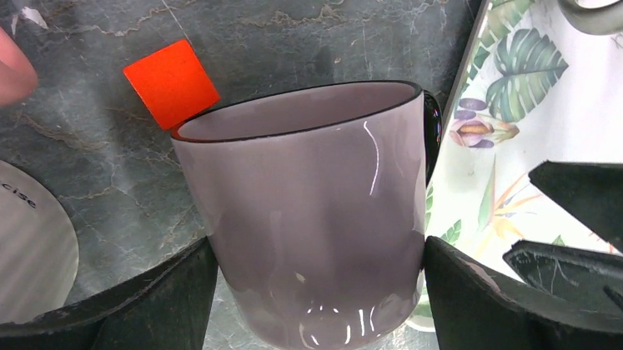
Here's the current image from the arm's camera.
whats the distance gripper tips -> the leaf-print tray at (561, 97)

The leaf-print tray at (561, 97) is 21.1 cm away.

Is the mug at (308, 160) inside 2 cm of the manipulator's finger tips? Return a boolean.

false

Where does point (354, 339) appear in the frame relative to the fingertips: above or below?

Point (354, 339) appears below the fingertips in the frame.

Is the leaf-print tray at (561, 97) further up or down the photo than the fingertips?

The leaf-print tray at (561, 97) is further up in the photo.

